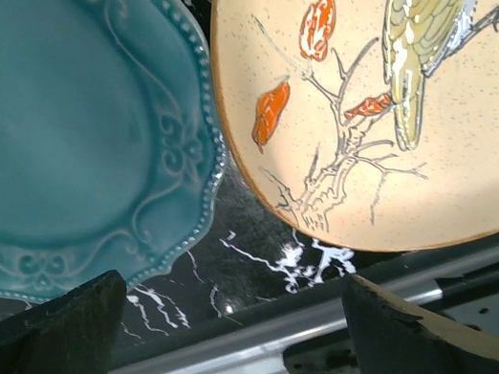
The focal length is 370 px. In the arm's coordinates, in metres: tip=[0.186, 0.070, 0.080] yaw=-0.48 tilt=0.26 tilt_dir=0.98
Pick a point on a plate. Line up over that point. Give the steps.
Plate: at (78, 143)
Spot straight below the gripper: (233, 192)
Gap right in the picture ≈ -0.075 m
Gap up in the picture ≈ 0.033 m
Picture right, in the arm's axes = (cos(yaw), sin(yaw)) = (cos(-0.48), sin(-0.48)) = (0.887, -0.462)
Picture up, in the arm's axes = (-sin(yaw), cos(yaw)) = (0.462, 0.887)
Move = gap right · picture right + gap up · picture up = -0.075 · (0.887, -0.462) + 0.033 · (0.462, 0.887) = (-0.051, 0.064) m
New position = tip + move = (0.186, 0.070) + (-0.051, 0.064) = (0.135, 0.134) m
Distance to move = √((-0.051)² + 0.064²) = 0.082 m
Lined up already (within 0.02 m)? 0.082 ≥ 0.02, so no
